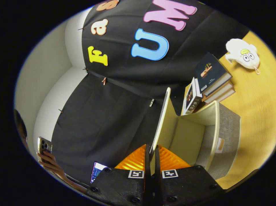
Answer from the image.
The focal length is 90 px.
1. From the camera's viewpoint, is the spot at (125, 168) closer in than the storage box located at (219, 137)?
yes
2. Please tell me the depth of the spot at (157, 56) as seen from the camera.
roughly 0.70m
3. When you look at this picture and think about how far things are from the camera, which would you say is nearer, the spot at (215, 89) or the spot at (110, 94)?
the spot at (215, 89)
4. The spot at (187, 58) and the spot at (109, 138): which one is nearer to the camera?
the spot at (187, 58)
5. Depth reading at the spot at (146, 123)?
roughly 1.02m
